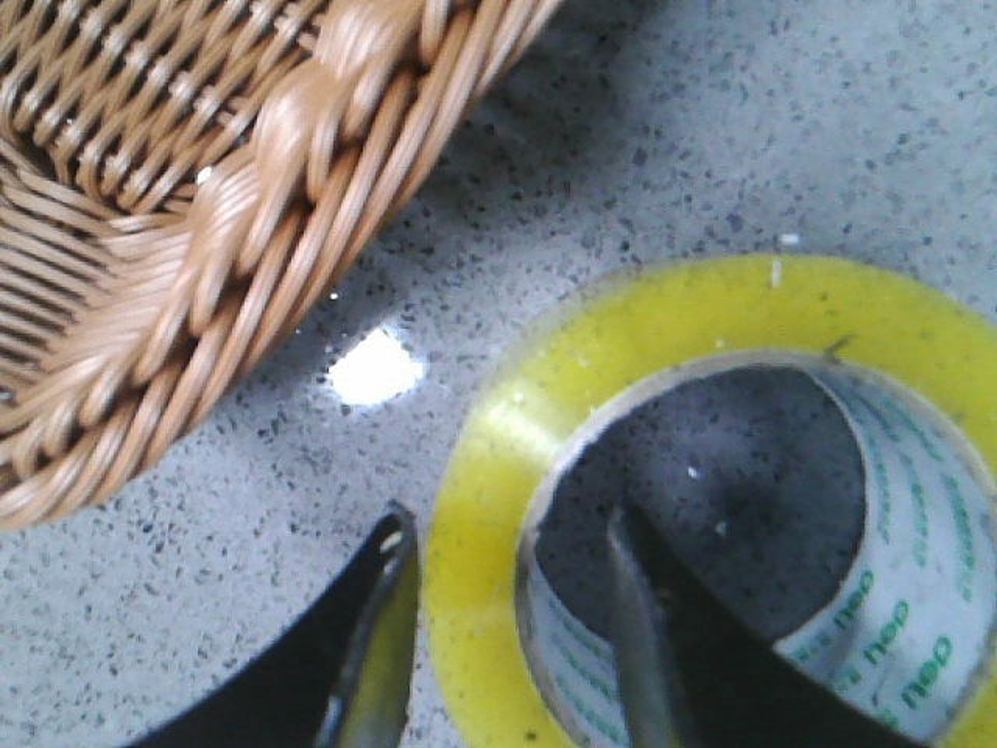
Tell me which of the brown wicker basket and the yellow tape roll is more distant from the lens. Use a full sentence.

Of the brown wicker basket and the yellow tape roll, the more remote from the camera is the brown wicker basket.

